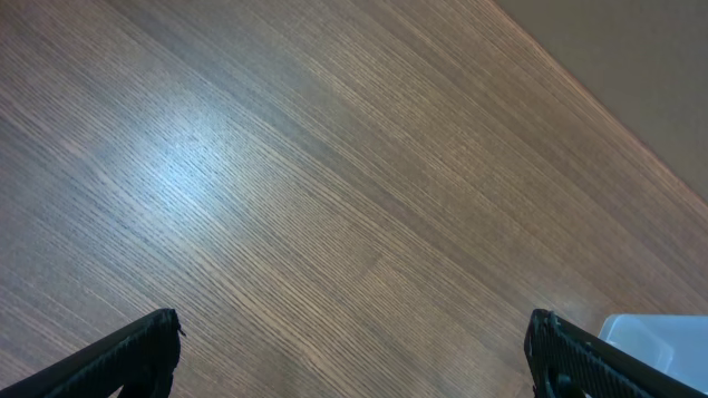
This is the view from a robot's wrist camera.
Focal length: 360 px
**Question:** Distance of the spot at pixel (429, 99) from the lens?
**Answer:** Looking through the camera, the spot at pixel (429, 99) is about 333 millimeters away.

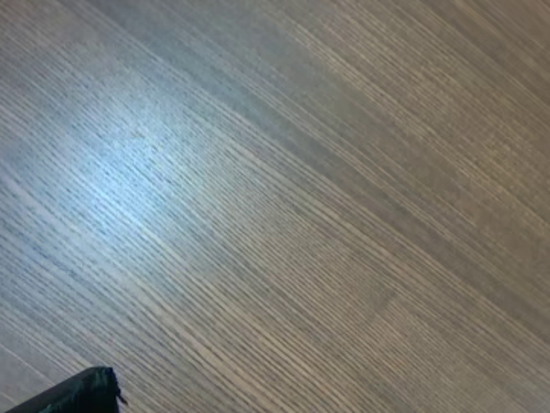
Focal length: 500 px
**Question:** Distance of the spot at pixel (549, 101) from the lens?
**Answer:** Looking through the camera, the spot at pixel (549, 101) is about 321 millimeters away.

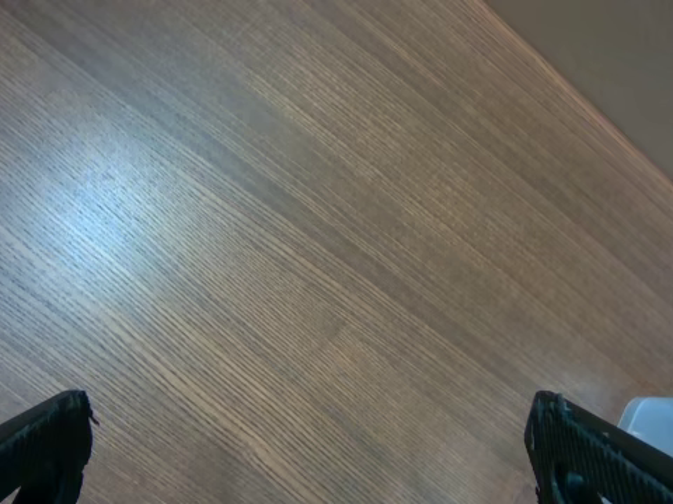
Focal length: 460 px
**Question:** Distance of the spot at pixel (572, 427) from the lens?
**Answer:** Looking through the camera, the spot at pixel (572, 427) is about 81 millimeters away.

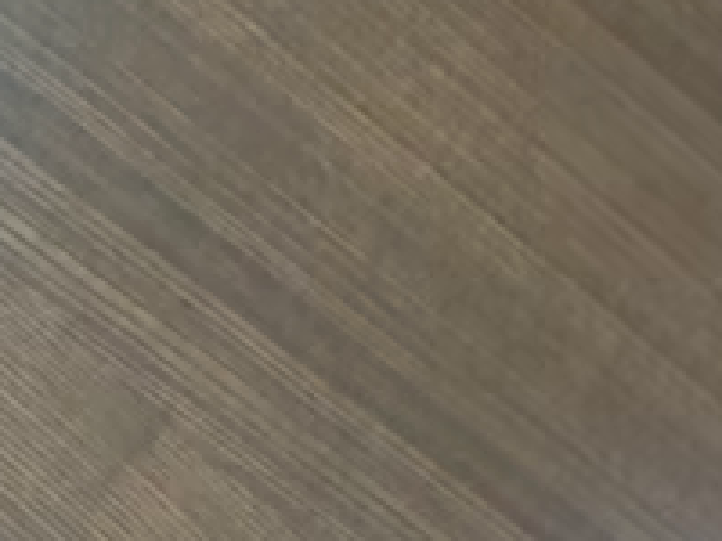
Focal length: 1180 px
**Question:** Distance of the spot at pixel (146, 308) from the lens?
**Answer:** Looking through the camera, the spot at pixel (146, 308) is about 290 millimeters away.

